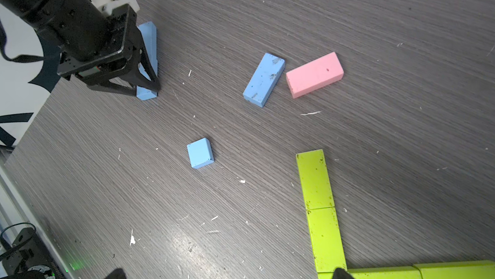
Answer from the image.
What would the loose long blue block at 264,79 measure tip to tip?
6.4 centimeters
Planning a pinch grasp on the loose long blue block at 264,79: how wide is it?
3.2 centimeters
How far into the scene is the pink block at 314,74, counting from the camera?
25.0 centimeters
